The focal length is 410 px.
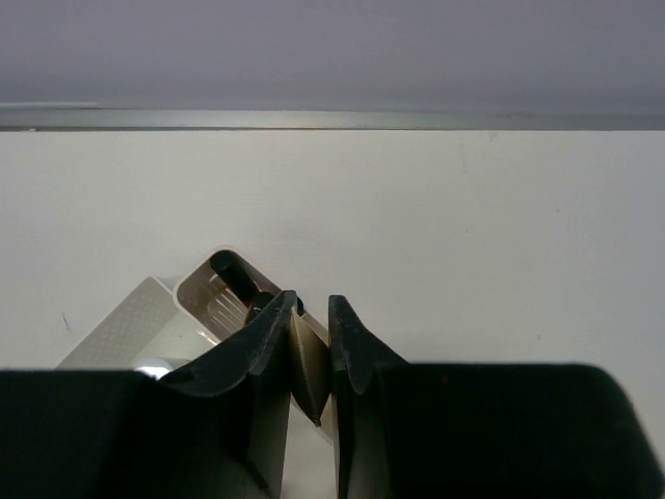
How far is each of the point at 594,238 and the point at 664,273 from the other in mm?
72

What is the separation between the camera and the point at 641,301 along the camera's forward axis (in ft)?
1.238

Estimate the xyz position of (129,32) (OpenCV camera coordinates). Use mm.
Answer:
(-168, -188, 339)

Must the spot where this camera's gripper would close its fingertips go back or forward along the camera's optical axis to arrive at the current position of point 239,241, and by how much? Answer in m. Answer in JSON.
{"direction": "forward", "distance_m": 0.228}

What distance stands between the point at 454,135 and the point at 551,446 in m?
0.428

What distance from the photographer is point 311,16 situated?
325 millimetres

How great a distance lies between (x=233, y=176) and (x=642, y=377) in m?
0.419

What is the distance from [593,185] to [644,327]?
0.145 m

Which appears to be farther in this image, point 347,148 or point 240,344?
point 347,148

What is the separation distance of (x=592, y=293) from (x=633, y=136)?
18.7 cm

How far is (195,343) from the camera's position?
0.348m

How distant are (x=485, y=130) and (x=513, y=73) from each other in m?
0.058

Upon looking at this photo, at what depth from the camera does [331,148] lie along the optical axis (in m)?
0.408

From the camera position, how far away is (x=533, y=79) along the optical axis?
1.315ft

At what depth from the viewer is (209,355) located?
89 mm

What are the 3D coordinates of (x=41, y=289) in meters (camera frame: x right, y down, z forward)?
(-0.256, 0.030, 0.358)

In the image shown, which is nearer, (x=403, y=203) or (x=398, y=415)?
(x=398, y=415)

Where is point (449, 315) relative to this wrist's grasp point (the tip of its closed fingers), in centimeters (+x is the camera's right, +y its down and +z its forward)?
(11.5, 3.7, 21.8)

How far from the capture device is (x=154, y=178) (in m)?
0.391

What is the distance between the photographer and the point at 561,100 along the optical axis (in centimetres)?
43.1

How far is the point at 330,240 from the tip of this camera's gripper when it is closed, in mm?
235

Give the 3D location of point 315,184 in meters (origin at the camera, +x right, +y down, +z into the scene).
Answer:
(-0.013, -0.070, 0.397)

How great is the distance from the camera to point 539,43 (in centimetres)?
35.5

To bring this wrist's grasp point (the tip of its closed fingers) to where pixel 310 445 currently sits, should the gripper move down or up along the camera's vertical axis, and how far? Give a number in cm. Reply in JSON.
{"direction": "down", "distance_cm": 13.8}

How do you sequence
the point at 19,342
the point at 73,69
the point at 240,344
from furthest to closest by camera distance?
the point at 73,69 > the point at 19,342 > the point at 240,344

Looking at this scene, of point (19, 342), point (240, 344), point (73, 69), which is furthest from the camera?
point (73, 69)

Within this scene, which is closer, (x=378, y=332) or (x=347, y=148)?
(x=378, y=332)
